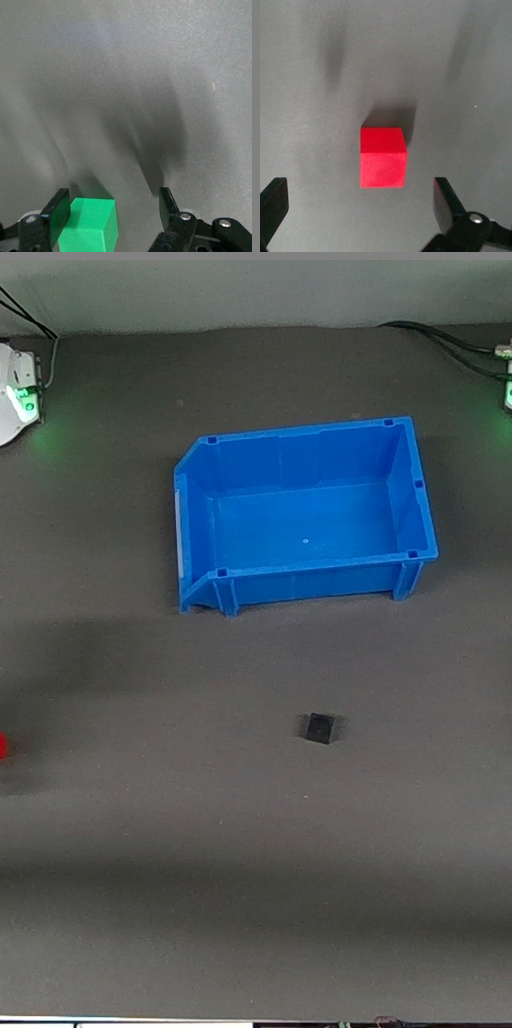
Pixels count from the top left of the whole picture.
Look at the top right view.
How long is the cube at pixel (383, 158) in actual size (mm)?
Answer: It comes to about 50 mm.
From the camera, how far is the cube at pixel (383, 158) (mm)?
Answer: 179 mm, roughly.
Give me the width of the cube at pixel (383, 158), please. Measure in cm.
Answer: Best guess: 3.4 cm.
